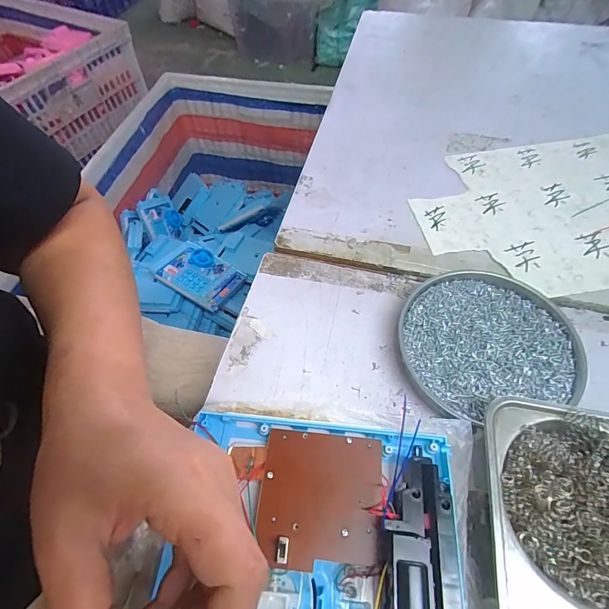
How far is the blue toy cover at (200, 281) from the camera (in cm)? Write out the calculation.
Edges: (172, 257), (230, 297)
Real span ≈ 15.1 cm
Apparent span = √((230 − 172)² + (297 − 257)²) = 70 px
Focal length ≈ 360 px
Depth = focal length × real span ÷ apparent span = 360 × 15.1 ÷ 70 = 77.7 cm
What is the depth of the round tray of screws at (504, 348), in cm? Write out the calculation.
Edges: (398, 348), (583, 348)
Real span ≈ 15.3 cm
Apparent span = 583 − 398 = 185 px
Depth = focal length × real span ÷ apparent span = 360 × 15.3 ÷ 185 = 29.8 cm
